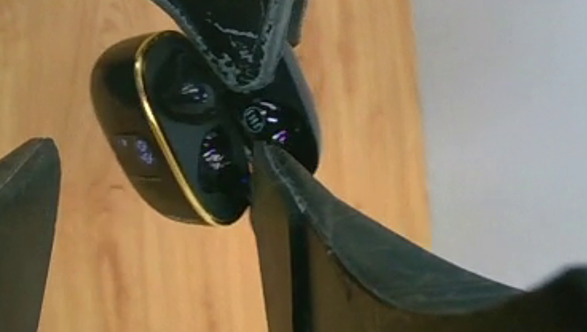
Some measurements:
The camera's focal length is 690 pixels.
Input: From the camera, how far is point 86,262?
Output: 46.2 cm
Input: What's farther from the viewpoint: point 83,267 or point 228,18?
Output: Point 83,267
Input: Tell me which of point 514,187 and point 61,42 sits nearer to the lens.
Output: Point 61,42
